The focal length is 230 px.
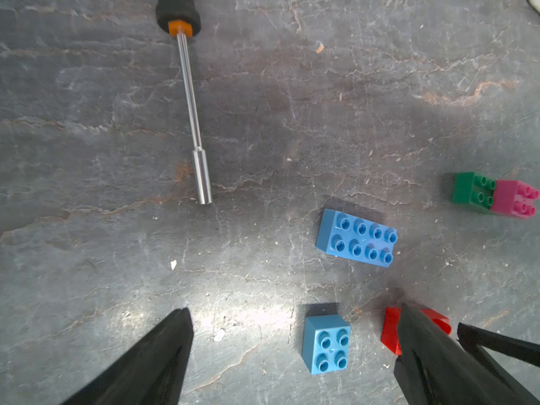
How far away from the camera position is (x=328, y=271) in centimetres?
19.1

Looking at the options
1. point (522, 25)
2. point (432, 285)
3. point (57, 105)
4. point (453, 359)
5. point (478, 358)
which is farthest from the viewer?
point (522, 25)

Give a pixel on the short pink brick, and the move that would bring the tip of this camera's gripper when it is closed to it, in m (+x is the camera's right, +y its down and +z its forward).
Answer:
[514,198], offset (0.231, -0.052, 0.104)

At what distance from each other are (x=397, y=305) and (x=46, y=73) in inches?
12.14

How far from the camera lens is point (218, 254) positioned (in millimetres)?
167

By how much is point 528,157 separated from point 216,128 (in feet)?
1.277

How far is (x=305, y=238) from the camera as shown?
7.25 inches

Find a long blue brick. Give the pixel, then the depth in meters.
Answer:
(356, 239), 0.175 meters

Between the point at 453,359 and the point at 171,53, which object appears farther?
the point at 171,53

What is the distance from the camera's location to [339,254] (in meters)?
0.171

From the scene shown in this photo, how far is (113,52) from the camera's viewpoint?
5.70 inches

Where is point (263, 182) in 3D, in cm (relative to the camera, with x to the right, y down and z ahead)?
(-0.4, -1.5, 17.3)

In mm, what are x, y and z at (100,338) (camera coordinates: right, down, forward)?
(-103, 78, 151)

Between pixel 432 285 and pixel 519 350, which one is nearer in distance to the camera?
pixel 519 350

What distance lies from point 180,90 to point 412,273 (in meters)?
0.252

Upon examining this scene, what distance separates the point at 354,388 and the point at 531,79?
0.410 metres

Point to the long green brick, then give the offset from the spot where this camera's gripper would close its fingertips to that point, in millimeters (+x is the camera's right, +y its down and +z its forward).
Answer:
[472, 192], offset (197, -58, 116)

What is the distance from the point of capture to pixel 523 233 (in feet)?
0.877

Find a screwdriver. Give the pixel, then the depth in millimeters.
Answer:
[191,105], 147 millimeters

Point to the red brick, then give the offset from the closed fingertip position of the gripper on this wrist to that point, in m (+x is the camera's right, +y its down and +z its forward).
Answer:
(389, 329), offset (0.102, 0.062, 0.107)

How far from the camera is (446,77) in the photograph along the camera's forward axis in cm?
21.9

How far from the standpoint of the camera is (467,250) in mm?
239

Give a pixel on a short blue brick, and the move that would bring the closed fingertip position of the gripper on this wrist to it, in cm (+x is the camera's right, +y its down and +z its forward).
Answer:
(326,343), offset (3.4, 5.1, 7.4)
